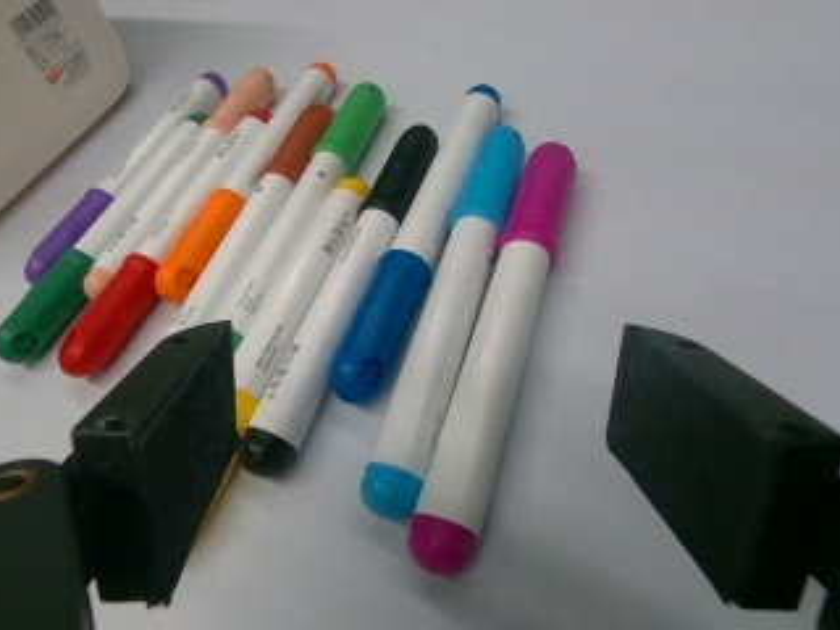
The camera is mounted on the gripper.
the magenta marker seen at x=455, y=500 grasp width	15 millimetres
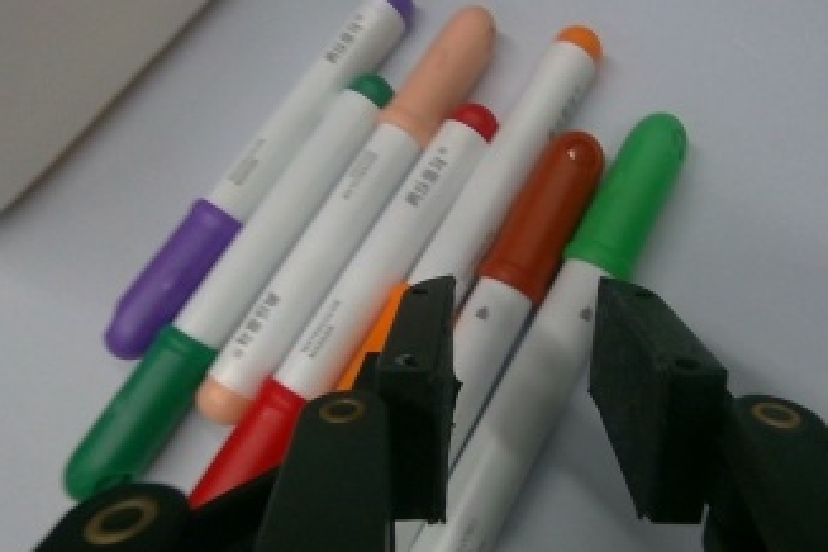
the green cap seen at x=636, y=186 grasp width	15 millimetres
